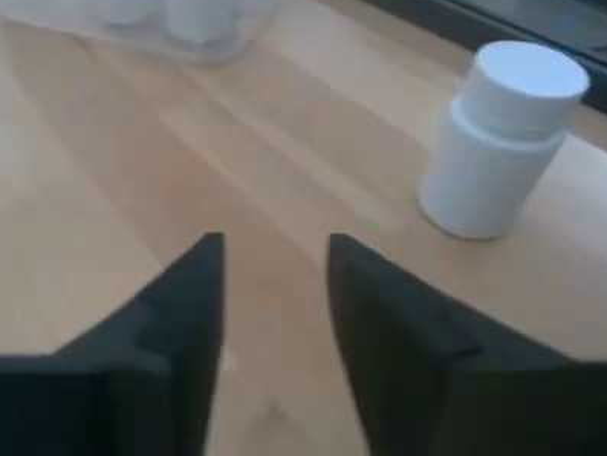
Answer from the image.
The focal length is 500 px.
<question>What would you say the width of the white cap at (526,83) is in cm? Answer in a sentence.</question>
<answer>To fit around the white cap at (526,83), the fingers should spread 3.6 cm.</answer>
